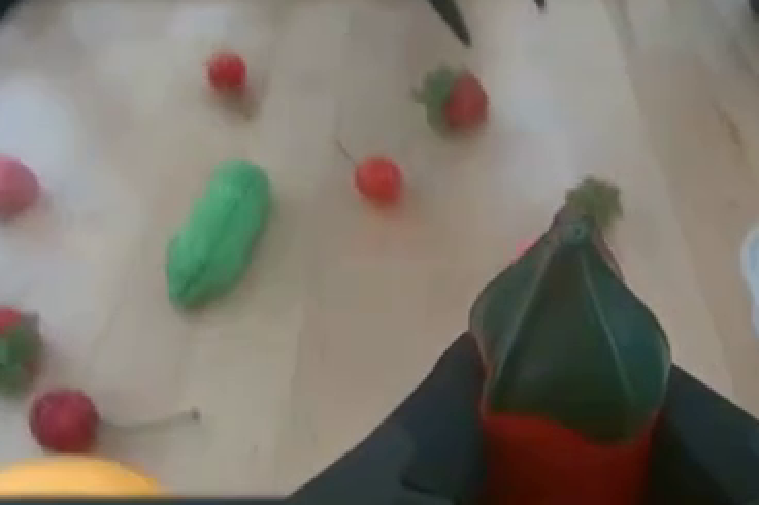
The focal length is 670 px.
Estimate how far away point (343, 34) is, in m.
0.489
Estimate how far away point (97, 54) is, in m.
0.489
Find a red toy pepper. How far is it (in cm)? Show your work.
Position in the image: (568, 332)
Edge pixels: (484, 416), (659, 407)
Size in the image = √((659 - 484)² + (416 - 407)²) = 175 px
Real size ≈ 2.1 cm
Depth = focal length × real size / size in the image = 670 × 2.1 / 175 = 8.0 cm
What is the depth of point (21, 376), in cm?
29.2
